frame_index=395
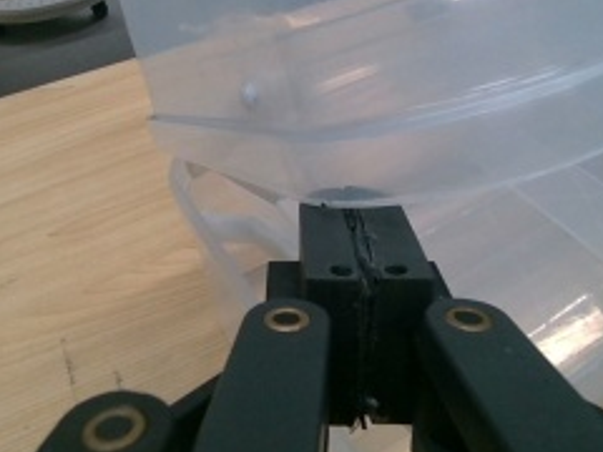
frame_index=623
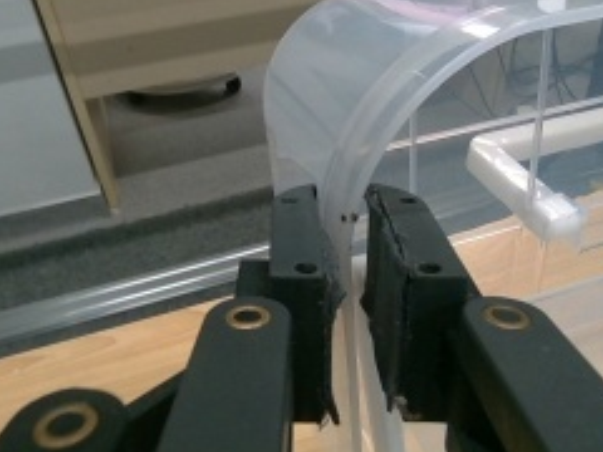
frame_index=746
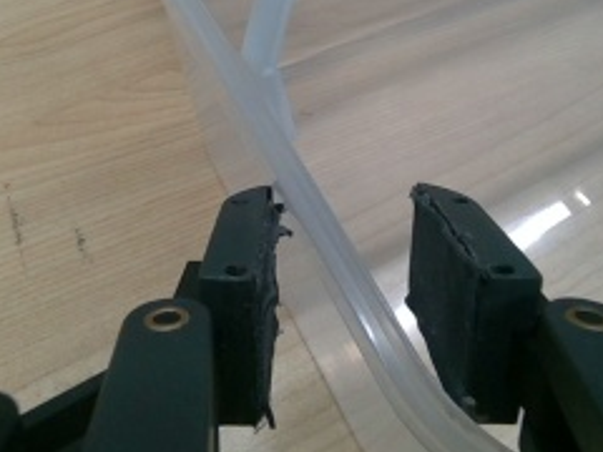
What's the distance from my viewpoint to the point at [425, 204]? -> It's roughly 9.7 centimetres from the lens.
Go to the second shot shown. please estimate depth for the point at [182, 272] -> It's 125.9 centimetres away.
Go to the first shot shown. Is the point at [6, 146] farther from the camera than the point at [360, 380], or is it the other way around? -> The point at [6, 146] is the more distant one.
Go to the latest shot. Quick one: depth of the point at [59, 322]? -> Looks like 18.6 centimetres.
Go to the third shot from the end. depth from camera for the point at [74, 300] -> 30.5 centimetres from the camera.
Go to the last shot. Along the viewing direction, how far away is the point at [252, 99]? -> It's about 12.6 centimetres away.
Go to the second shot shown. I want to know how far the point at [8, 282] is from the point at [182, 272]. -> roughly 41.4 centimetres
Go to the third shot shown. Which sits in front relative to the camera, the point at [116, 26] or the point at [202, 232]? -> Should be the point at [202, 232].
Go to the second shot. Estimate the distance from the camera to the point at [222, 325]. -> Maybe 7.0 centimetres.
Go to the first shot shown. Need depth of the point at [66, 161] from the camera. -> 38.6 centimetres or so.
